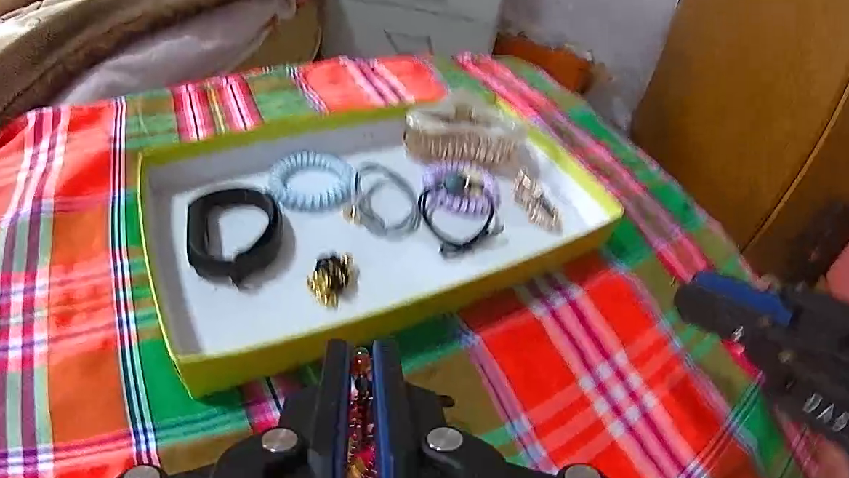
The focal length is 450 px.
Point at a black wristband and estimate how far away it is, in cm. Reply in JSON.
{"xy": [234, 268], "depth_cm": 21.8}
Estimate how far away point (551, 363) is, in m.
0.214
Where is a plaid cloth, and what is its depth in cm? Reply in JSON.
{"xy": [60, 387], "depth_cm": 16.9}
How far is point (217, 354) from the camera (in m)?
0.164
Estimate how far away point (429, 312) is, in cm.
21.6
